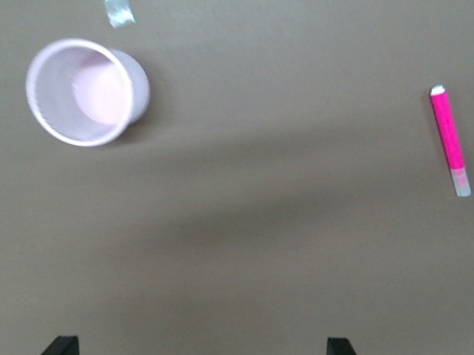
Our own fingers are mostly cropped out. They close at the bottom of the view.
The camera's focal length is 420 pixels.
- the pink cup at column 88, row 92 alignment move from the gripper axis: left by 5.5 inches, then up by 5.5 inches
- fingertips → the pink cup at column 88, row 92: 13.8 inches
